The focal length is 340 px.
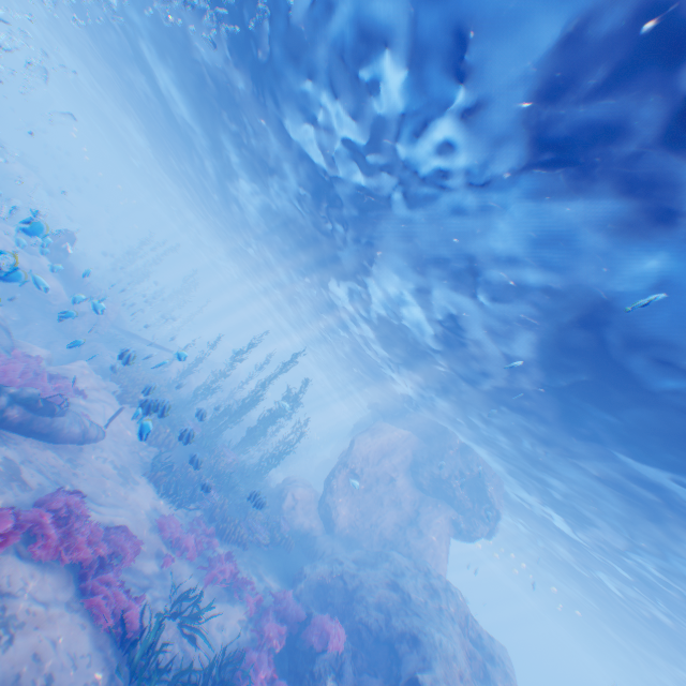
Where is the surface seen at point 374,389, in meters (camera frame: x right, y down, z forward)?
(3.12, 4.60, 33.84)

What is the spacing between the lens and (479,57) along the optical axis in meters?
6.43

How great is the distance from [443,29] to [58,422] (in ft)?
45.6

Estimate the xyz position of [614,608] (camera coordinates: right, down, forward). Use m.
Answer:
(20.02, 19.54, 25.27)

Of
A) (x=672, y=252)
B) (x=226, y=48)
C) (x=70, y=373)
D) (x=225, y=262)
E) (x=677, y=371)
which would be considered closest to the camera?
(x=672, y=252)

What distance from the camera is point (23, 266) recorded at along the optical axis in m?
19.8

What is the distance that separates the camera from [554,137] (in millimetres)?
6445

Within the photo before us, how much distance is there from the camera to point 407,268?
13531 mm

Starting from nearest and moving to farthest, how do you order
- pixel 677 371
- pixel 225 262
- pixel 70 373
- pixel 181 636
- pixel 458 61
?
1. pixel 458 61
2. pixel 677 371
3. pixel 181 636
4. pixel 70 373
5. pixel 225 262

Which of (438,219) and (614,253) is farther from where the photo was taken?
(438,219)

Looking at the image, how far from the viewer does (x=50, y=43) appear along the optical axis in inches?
1284

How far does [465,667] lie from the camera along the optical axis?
11.4 m

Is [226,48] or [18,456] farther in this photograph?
[226,48]

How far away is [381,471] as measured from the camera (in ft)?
74.3

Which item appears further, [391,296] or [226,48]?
[391,296]

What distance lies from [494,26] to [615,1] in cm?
183

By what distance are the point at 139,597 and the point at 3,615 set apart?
3106mm

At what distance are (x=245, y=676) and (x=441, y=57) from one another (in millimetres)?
15343

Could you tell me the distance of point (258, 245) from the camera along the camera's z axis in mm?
28125

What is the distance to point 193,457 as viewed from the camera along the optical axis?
12398 mm

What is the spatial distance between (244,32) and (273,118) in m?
2.61

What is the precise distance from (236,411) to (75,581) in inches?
512

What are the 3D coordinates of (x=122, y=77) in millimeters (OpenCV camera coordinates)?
(-15122, -18212, 23547)
